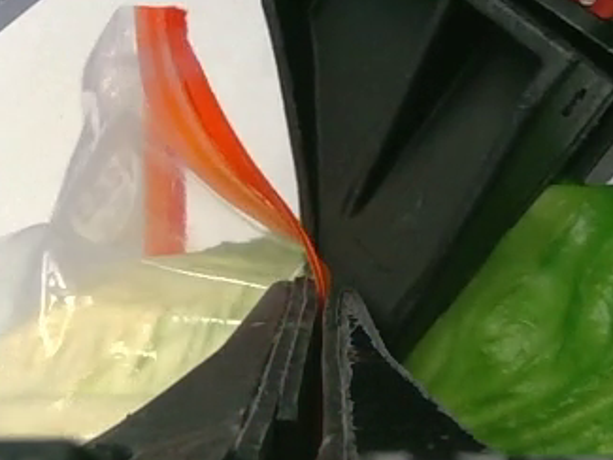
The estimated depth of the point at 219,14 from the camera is 555 millimetres.
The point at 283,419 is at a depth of 94 millimetres.
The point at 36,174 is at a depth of 500 millimetres.
